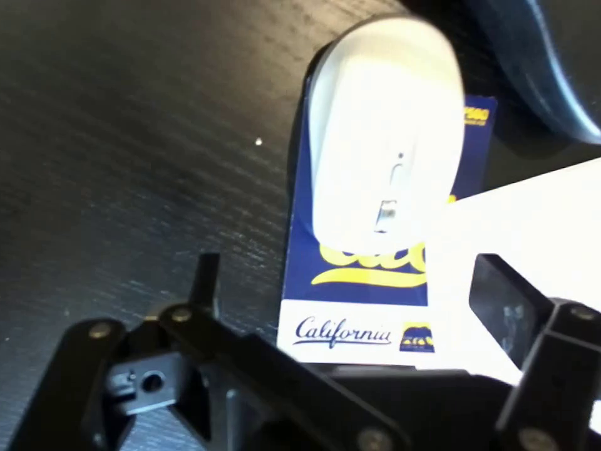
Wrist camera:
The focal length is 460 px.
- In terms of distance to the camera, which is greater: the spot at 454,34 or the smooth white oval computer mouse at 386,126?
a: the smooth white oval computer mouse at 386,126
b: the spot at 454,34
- b
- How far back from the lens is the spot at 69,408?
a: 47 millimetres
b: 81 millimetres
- b
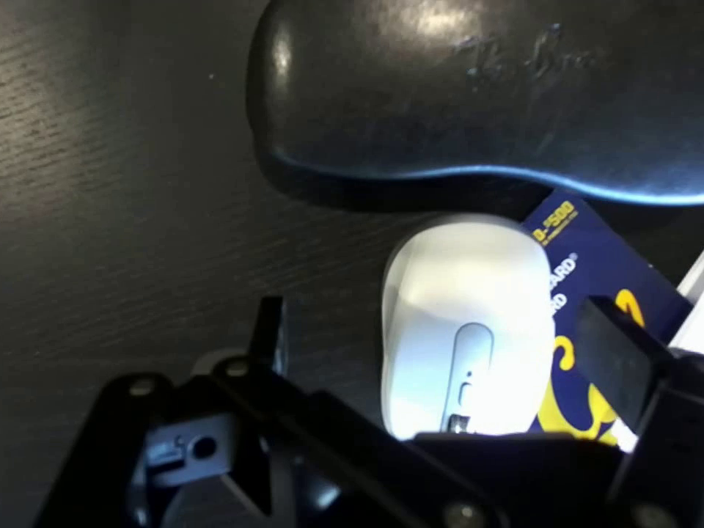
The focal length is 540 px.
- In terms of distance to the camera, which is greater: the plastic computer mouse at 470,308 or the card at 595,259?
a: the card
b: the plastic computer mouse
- a
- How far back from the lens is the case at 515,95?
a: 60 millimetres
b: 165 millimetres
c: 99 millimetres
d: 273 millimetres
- b
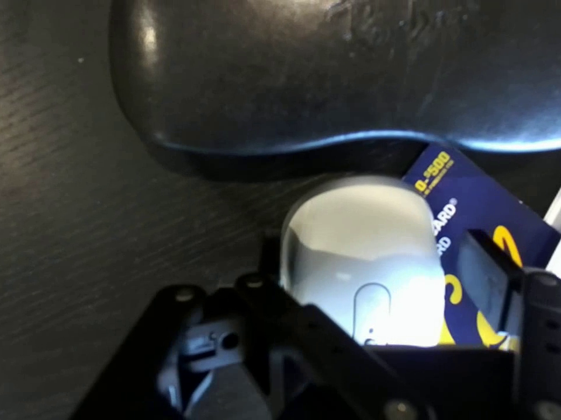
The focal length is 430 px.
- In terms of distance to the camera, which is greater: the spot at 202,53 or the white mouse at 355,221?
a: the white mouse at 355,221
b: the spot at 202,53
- a
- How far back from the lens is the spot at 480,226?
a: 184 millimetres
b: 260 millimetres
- a
